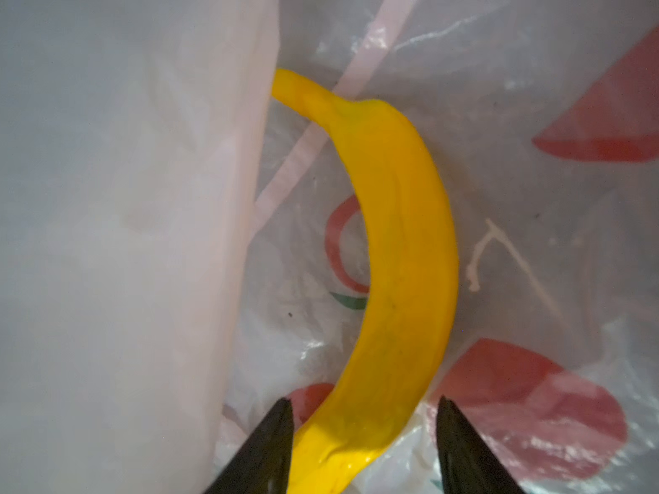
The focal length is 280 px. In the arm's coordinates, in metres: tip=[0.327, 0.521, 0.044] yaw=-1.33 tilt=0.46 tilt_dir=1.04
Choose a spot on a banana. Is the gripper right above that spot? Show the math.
Banana: at (362, 416)
Where the gripper would land: (370, 397)
Offset right in the picture ≈ -0.004 m
Offset up in the picture ≈ -0.007 m
Picture right, in the arm's axes = (cos(yaw), sin(yaw)) = (cos(-1.33), sin(-1.33)) = (0.238, -0.971)
Picture up, in the arm's axes = (-sin(yaw), cos(yaw)) = (0.971, 0.238)
Move = offset right × picture right + offset up × picture up = -0.004 × (0.238, -0.971) + (-0.007) × (0.971, 0.238) = (-0.008, 0.002) m
Target = tip + move = (0.327, 0.521) + (-0.008, 0.002) = (0.319, 0.523) m
Distance to move = √((-0.008)² + 0.002²) = 0.008 m
Lined up (within 0.02 m)? 0.008 < 0.02, so yes
